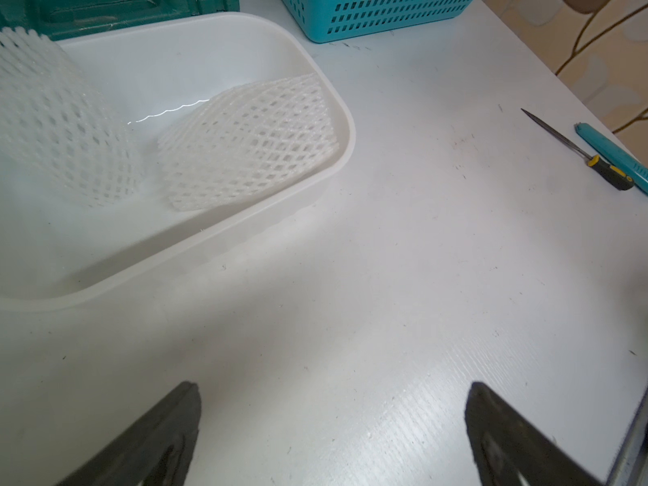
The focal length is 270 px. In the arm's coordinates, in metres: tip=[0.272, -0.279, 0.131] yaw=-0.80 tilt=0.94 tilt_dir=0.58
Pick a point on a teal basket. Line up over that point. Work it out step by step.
Teal basket: at (330, 21)
Where the gripper would land: (292, 387)
Gap right in the image: about 0.014 m
Gap up in the image: about 0.343 m
Image right, in the arm's axes = (cos(yaw), sin(yaw)) = (cos(-0.80), sin(-0.80)) = (0.697, -0.717)
Image up, in the arm's axes = (-sin(yaw), cos(yaw)) = (0.717, 0.697)
Move = gap right * image right + gap up * image up = 0.014 * (0.697, -0.717) + 0.343 * (0.717, 0.697) = (0.256, 0.229) m
Goal = tip + move = (0.272, -0.279) + (0.256, 0.229) = (0.528, -0.050) m
Distance to move = sqrt(0.256^2 + 0.229^2) = 0.343 m
Lined up before the move (within 0.02 m)? 0.343 >= 0.02, so no
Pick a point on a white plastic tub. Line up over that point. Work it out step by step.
White plastic tub: at (36, 254)
Where the gripper would land: (292, 387)
Gap right in the image: about -0.182 m
Gap up in the image: about 0.078 m
Image right, in the arm's axes = (cos(yaw), sin(yaw)) = (cos(-0.80), sin(-0.80)) = (0.697, -0.717)
Image up, in the arm's axes = (-sin(yaw), cos(yaw)) = (0.717, 0.697)
Move = gap right * image right + gap up * image up = -0.182 * (0.697, -0.717) + 0.078 * (0.717, 0.697) = (-0.071, 0.185) m
Goal = tip + move = (0.272, -0.279) + (-0.071, 0.185) = (0.201, -0.094) m
Distance to move = sqrt((-0.071)^2 + 0.185^2) = 0.198 m
Lined up before the move (within 0.02 m)? 0.198 >= 0.02, so no
